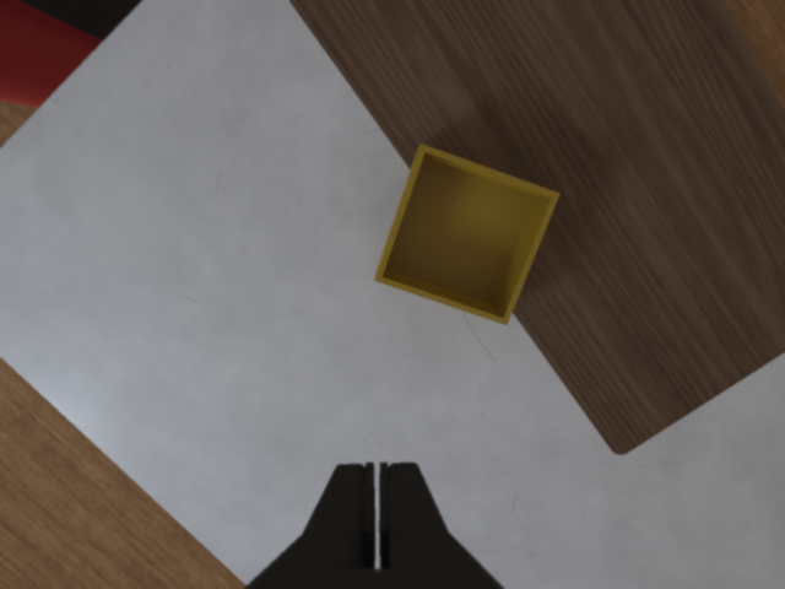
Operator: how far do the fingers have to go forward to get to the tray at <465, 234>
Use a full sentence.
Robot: Along the gripper's pointing direction, the tray lies ahead of the fingertips by 0.302 meters.
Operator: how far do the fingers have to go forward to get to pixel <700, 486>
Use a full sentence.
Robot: Along the gripper's pointing direction, pixel <700, 486> lies ahead of the fingertips by 0.294 meters.
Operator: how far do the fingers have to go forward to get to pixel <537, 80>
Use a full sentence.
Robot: Along the gripper's pointing direction, pixel <537, 80> lies ahead of the fingertips by 0.309 meters.
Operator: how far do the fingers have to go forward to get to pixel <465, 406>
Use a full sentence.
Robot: Along the gripper's pointing direction, pixel <465, 406> lies ahead of the fingertips by 0.300 meters.
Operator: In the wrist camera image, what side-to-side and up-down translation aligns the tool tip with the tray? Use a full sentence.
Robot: The lateral and vertical move bringing the gripper in line with the tray is 0.062 meters right and 0.009 meters up.
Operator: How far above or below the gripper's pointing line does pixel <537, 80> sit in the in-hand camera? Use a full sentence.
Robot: Looking through the wrist camera, the vertical separation between the gripper's forward line and pixel <537, 80> is 0.117 meters up.
